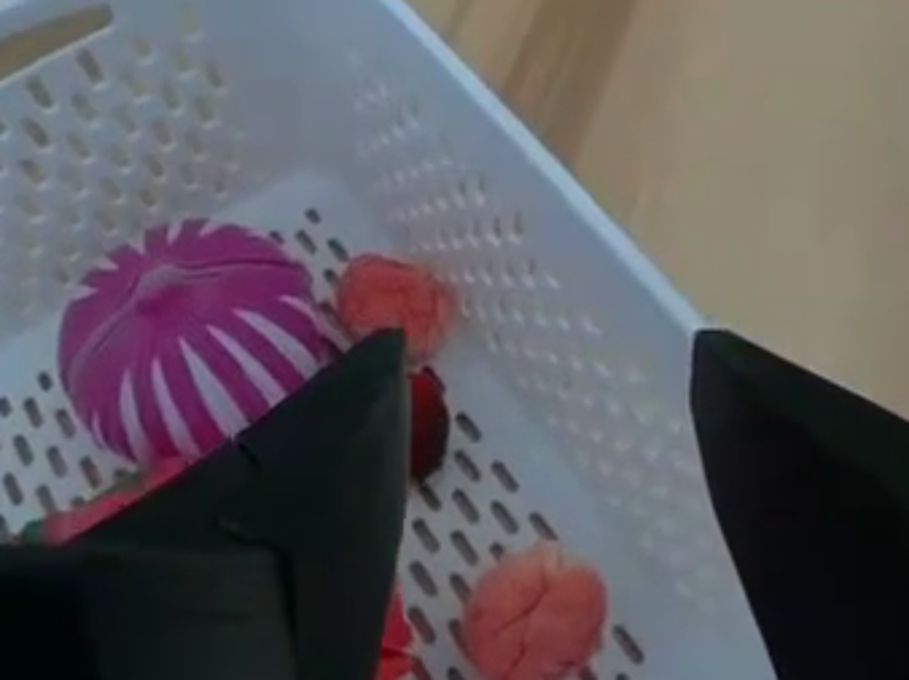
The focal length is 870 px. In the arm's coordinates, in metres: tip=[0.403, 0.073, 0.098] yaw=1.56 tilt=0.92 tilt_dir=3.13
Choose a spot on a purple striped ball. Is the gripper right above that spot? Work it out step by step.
Purple striped ball: pixel (194, 340)
Where the gripper would land: (529, 539)
Gap right in the image ~ -0.065 m
Gap up in the image ~ 0.030 m
Image right, in the arm's axes = (cos(yaw), sin(yaw)) = (cos(1.56), sin(1.56)) = (0.011, 1.000)
Image up, in the arm's axes = (-sin(yaw), cos(yaw)) = (-1.000, 0.011)
Move = gap right * image right + gap up * image up = -0.065 * (0.011, 1.000) + 0.030 * (-1.000, 0.011) = (-0.031, -0.065) m
New position = tip + move = (0.403, 0.073) + (-0.031, -0.065) = (0.372, 0.008) m
Distance to move = sqrt((-0.031)**2 + (-0.065)**2) = 0.072 m
Lined up (within 0.02 m)? 0.072 >= 0.02, so no
